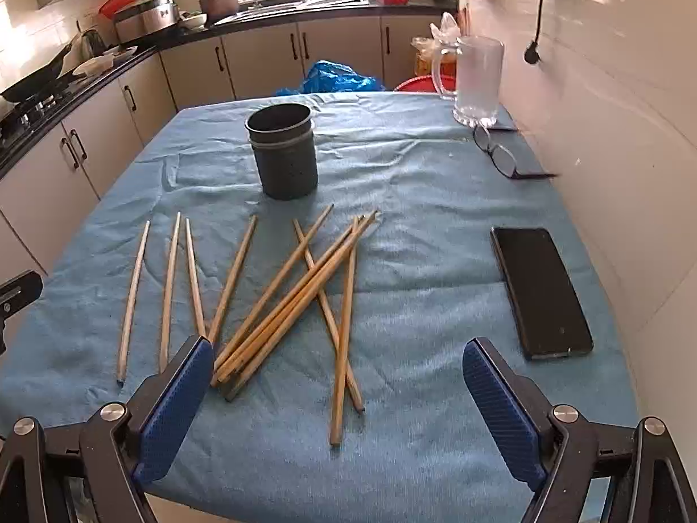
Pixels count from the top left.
> In this gripper camera view, is the dark utensil holder near [282, 144] narrow enough to fit between fingers that open to 10 cm?
A: No B: Yes
B
> which direction does the dark utensil holder near [282, 144] need to be dragged to reach the cup, right or left?
A: right B: left
A
> Looking at this image, is the dark utensil holder near [282, 144] placed to the right or the left of the blue cloth near [418, 473]?
A: left B: right
A
> So to get the blue cloth near [418, 473] to the cup, are we moving it closer to the camera or farther from the camera?
A: farther B: closer
A
